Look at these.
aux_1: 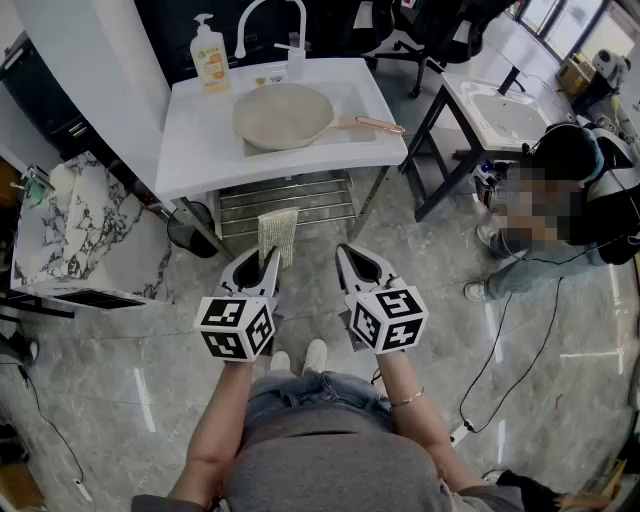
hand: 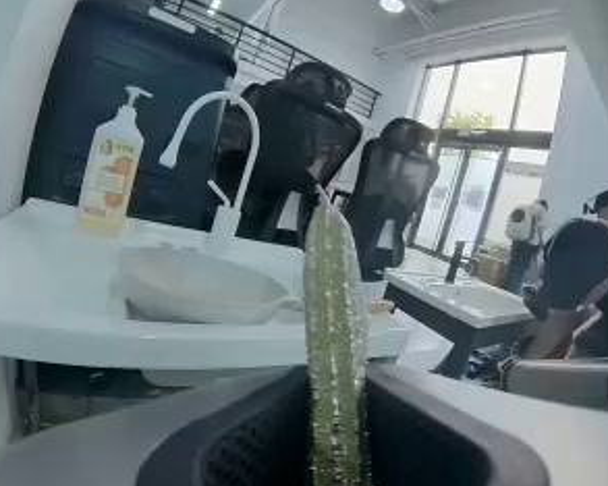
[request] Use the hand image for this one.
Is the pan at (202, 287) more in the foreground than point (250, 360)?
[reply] no
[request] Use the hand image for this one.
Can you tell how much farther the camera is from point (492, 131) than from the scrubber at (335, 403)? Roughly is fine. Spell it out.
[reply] four hundred ninety centimetres
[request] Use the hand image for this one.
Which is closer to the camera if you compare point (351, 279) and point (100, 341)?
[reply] point (351, 279)
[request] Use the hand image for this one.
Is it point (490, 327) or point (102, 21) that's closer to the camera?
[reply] point (102, 21)
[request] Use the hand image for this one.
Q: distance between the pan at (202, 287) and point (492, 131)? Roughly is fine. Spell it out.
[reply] six hundred ten centimetres
